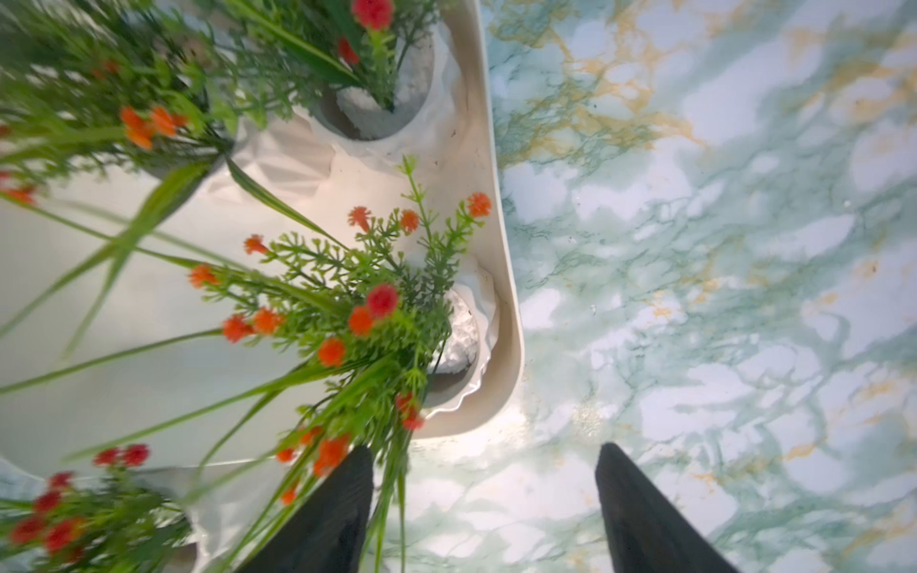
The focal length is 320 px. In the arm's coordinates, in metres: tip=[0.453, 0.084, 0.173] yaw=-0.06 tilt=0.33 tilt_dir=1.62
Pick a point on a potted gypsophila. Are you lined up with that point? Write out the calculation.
Potted gypsophila: pixel (112, 526)
Going straight down, the gripper lands at: (483, 359)
Offset right in the picture ≈ -0.223 m
Offset up in the picture ≈ -0.103 m
Picture right, in the arm's axes = (cos(yaw), sin(yaw)) = (cos(-0.06), sin(-0.06)) = (0.998, -0.060)
Picture up, in the arm's axes = (-sin(yaw), cos(yaw)) = (0.060, 0.998)
Move = offset right * picture right + offset up * picture up = -0.223 * (0.998, -0.060) + (-0.103) * (0.060, 0.998) = (-0.229, -0.089) m
Goal = tip + move = (0.453, 0.084) + (-0.229, -0.089) = (0.224, -0.005) m
Distance to move = sqrt((-0.229)^2 + (-0.089)^2) = 0.246 m
Lined up (within 0.02 m)? 0.246 >= 0.02, so no
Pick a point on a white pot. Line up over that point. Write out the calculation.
White pot: pixel (428, 138)
Going straight down, the gripper lands at: (483, 359)
Offset right in the picture ≈ -0.031 m
Offset up in the picture ≈ 0.111 m
Picture right, in the arm's axes = (cos(yaw), sin(yaw)) = (cos(-0.06), sin(-0.06)) = (0.998, -0.060)
Picture up, in the arm's axes = (-sin(yaw), cos(yaw)) = (0.060, 0.998)
Move = offset right * picture right + offset up * picture up = -0.031 * (0.998, -0.060) + 0.111 * (0.060, 0.998) = (-0.024, 0.113) m
Goal = tip + move = (0.453, 0.084) + (-0.024, 0.113) = (0.429, 0.197) m
Distance to move = sqrt((-0.024)^2 + 0.113^2) = 0.116 m
Lined up before moving (within 0.02 m)? 0.116 >= 0.02, so no
